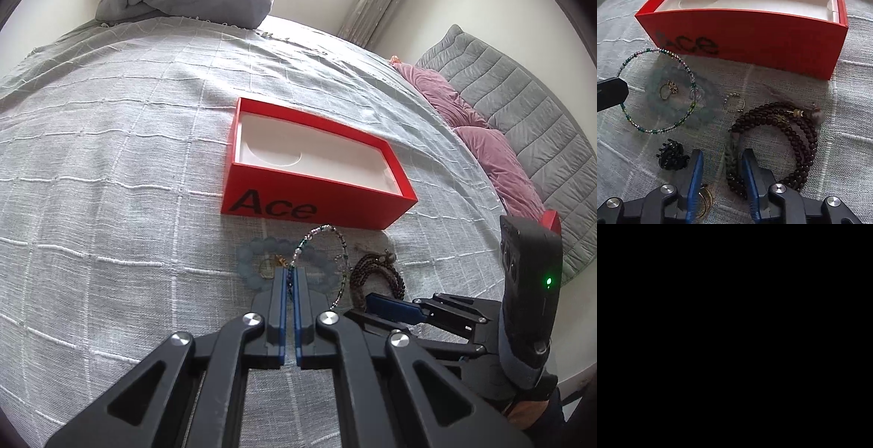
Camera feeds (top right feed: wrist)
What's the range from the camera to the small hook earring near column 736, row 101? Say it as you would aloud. fourteen centimetres
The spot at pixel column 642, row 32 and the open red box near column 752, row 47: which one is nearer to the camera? the open red box near column 752, row 47
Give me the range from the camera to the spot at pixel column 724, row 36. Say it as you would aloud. thirteen centimetres
